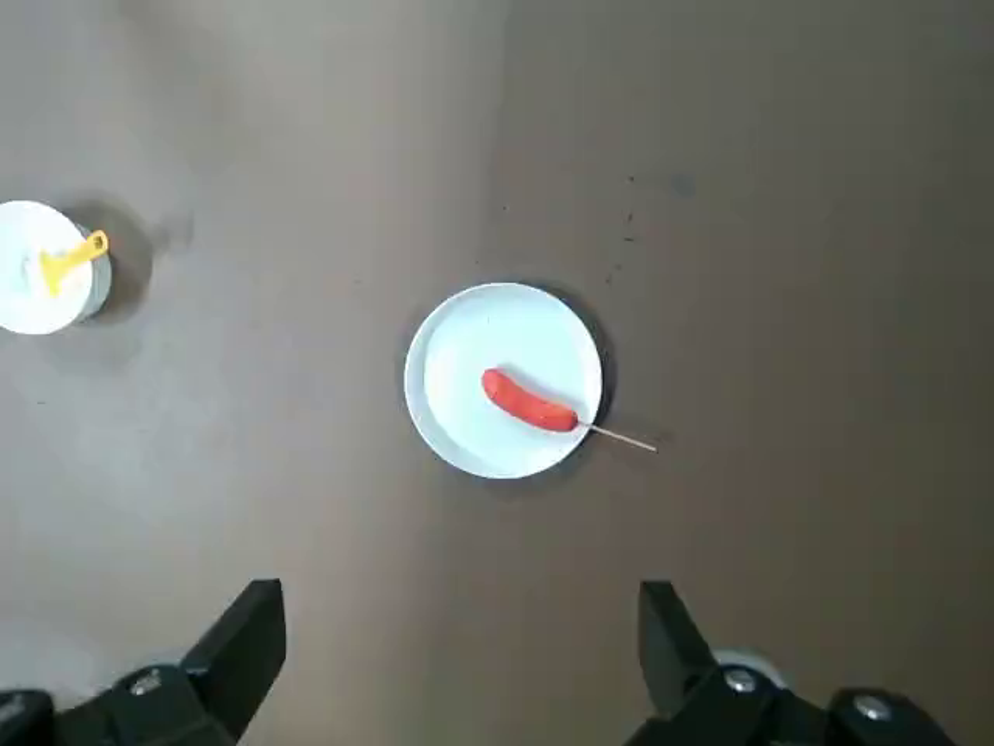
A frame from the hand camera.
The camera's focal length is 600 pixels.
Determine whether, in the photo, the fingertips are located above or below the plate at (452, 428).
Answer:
below
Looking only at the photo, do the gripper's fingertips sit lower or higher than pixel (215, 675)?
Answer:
higher
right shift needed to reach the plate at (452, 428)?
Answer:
no
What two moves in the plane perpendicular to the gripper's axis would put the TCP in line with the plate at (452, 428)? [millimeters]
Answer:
left 38 mm, down 45 mm
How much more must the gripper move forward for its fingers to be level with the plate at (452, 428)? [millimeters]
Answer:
~424 mm
